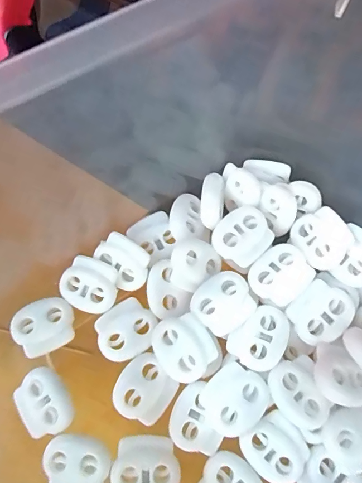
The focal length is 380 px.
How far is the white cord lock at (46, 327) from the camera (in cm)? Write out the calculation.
Edges: (13, 340), (73, 310)
True span ≈ 2.4 cm
Apparent span = √((73 − 13)² + (340 − 310)²) = 67 px
Depth = focal length × true span / apparent span = 380 × 2.4 / 67 = 13.6 cm
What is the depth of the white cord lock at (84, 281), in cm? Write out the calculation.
Edges: (62, 273), (115, 300)
True span ≈ 2.2 cm
Apparent span = √((115 − 62)² + (300 − 273)²) = 59 px
Depth = focal length × true span / apparent span = 380 × 2.2 / 59 = 14.2 cm
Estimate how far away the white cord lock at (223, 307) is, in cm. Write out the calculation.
Edges: (245, 279), (201, 323)
True span ≈ 2.1 cm
Apparent span = √((245 − 201)² + (323 − 279)²) = 62 px
Depth = focal length × true span / apparent span = 380 × 2.1 / 62 = 12.9 cm
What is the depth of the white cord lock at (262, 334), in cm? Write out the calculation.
Edges: (239, 362), (286, 315)
True span ≈ 2.2 cm
Apparent span = √((286 − 239)² + (362 − 315)²) = 66 px
Depth = focal length × true span / apparent span = 380 × 2.2 / 66 = 12.7 cm
